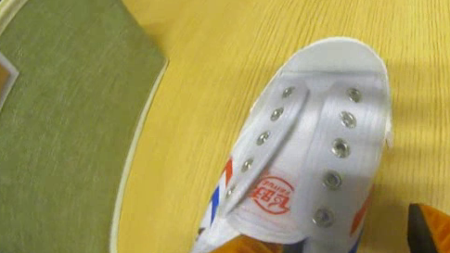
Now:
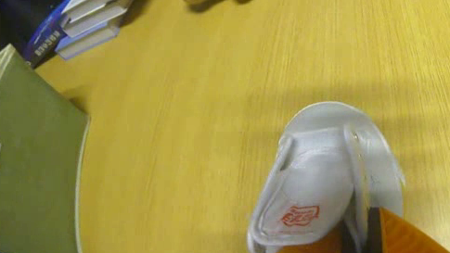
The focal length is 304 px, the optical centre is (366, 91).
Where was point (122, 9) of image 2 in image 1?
out of view
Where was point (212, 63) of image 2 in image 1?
[369, 4]
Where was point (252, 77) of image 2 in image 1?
[431, 24]
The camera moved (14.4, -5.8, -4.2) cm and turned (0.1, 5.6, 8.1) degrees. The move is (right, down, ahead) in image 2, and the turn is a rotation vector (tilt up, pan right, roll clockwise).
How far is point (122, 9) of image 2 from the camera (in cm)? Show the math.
Same point in image 1: out of view, so can't triangulate
Depth by eye: about 36.3 cm
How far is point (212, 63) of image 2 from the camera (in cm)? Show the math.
Same point in image 1: (369, 4)
Lens distortion: too large to triangulate
Depth by eye: about 33.0 cm
